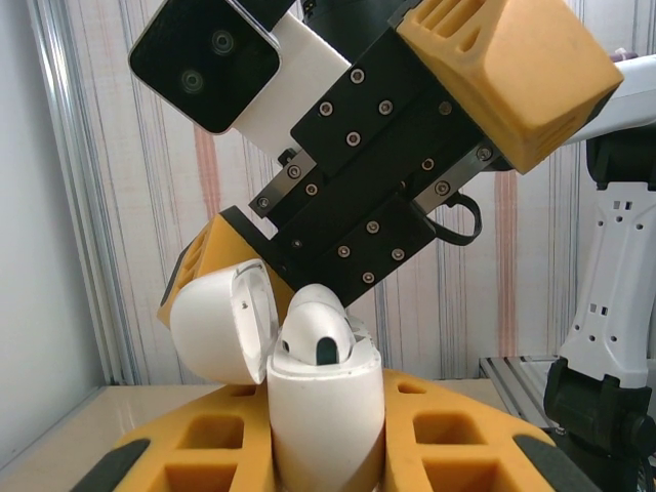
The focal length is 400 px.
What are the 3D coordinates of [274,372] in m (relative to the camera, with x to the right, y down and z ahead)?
(-0.008, 0.021, 0.066)

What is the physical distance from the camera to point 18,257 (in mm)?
696

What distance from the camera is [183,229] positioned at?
0.770m

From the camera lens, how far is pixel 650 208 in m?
0.365

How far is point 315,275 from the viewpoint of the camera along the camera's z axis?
16.5 cm

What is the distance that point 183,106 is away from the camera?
14.6 centimetres

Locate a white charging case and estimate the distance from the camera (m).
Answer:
(326, 415), 0.062 m

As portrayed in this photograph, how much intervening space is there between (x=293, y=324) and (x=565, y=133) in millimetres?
70

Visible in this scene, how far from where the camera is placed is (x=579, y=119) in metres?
0.082

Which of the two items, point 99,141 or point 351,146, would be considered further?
point 99,141

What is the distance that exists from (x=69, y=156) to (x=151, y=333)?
375 mm

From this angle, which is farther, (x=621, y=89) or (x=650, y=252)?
(x=650, y=252)

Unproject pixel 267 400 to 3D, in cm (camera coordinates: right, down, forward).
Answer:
(-1.1, 2.9, 7.4)

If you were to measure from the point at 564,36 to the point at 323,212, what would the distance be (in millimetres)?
98

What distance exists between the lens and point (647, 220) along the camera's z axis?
0.367 metres

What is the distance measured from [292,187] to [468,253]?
0.621 m

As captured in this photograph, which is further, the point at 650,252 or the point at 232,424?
the point at 650,252

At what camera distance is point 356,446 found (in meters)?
0.063
